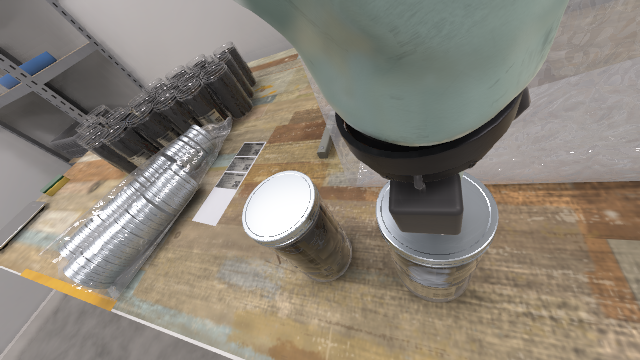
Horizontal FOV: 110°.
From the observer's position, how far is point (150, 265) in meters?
0.50

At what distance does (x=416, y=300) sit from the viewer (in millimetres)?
286

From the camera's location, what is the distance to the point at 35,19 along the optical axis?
1.26m

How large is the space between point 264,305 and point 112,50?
1756mm

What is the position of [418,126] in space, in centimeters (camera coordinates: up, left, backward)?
(1.4, -2.7, -6.1)

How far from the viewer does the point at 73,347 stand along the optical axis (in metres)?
1.42

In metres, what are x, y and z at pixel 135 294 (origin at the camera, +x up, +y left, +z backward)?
(-0.235, 0.379, -0.464)

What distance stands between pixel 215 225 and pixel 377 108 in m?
0.52

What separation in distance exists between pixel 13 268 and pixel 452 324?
1.22 metres

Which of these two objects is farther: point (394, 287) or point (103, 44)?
point (103, 44)

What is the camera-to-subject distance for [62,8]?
1150mm

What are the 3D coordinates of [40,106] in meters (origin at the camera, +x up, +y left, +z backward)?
(0.543, 2.064, -1.667)

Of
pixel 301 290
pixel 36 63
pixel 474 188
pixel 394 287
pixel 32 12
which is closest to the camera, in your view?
pixel 474 188

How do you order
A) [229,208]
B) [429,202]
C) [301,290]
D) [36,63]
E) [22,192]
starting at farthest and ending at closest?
[22,192] → [36,63] → [229,208] → [301,290] → [429,202]

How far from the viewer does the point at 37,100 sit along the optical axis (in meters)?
1.66

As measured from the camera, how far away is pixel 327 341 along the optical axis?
11.57 inches

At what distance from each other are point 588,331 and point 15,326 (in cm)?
280.3

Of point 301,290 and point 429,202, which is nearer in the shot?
point 429,202

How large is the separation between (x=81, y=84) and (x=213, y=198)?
1.93 metres

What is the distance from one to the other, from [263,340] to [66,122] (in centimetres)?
251.3

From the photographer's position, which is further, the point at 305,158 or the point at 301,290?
the point at 305,158

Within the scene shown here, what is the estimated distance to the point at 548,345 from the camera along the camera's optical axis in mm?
224

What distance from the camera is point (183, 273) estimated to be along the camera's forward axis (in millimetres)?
451
